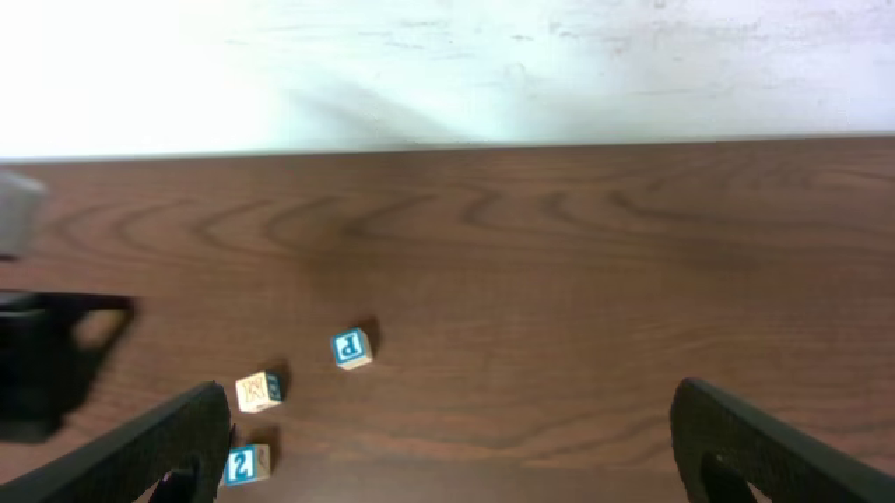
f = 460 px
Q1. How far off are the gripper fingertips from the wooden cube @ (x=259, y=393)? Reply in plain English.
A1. Measured from the fingertips, the wooden cube @ (x=259, y=393) is 399 mm away.

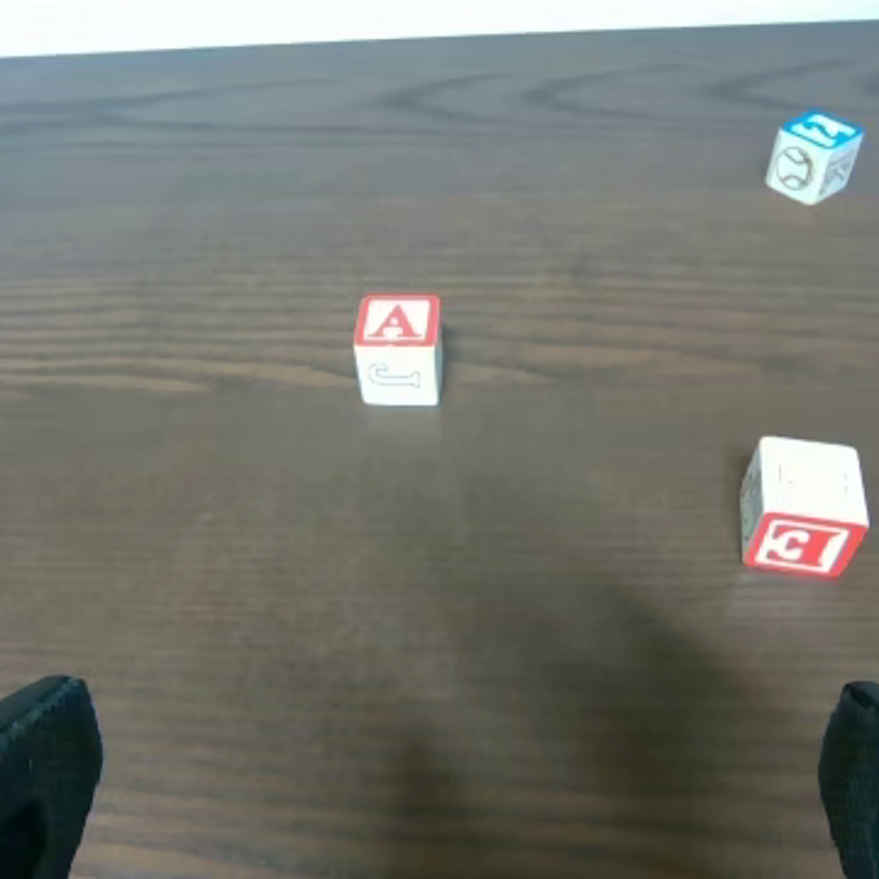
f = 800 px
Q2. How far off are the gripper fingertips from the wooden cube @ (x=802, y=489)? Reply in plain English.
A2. Measured from the fingertips, the wooden cube @ (x=802, y=489) is 178 mm away.

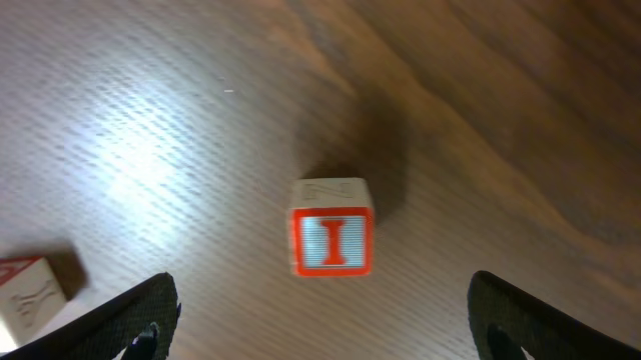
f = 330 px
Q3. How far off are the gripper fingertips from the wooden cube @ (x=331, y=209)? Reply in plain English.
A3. Measured from the fingertips, the wooden cube @ (x=331, y=209) is 33 mm away.

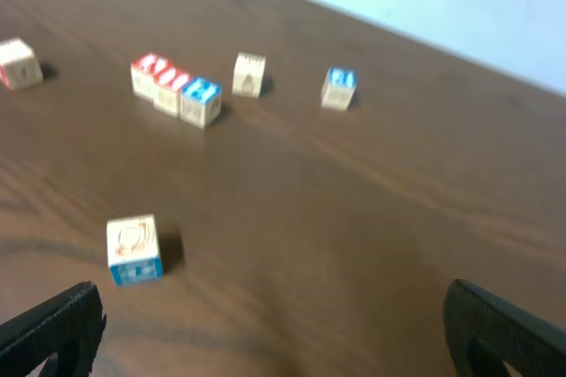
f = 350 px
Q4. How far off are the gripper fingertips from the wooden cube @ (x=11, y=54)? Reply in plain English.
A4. Measured from the fingertips, the wooden cube @ (x=11, y=54) is 357 mm away.

